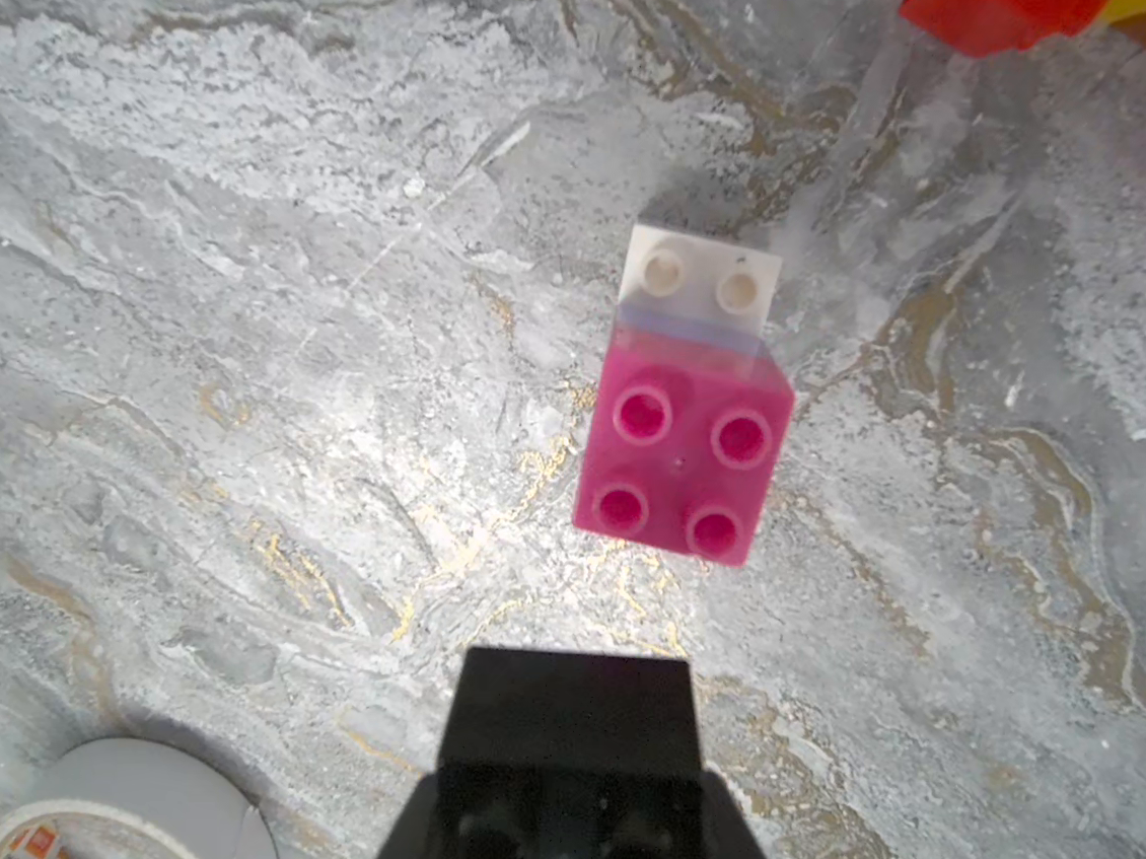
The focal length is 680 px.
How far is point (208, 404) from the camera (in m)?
0.184
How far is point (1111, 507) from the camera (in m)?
0.168
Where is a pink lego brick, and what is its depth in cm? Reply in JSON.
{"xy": [696, 407], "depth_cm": 11.0}
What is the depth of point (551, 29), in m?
0.148
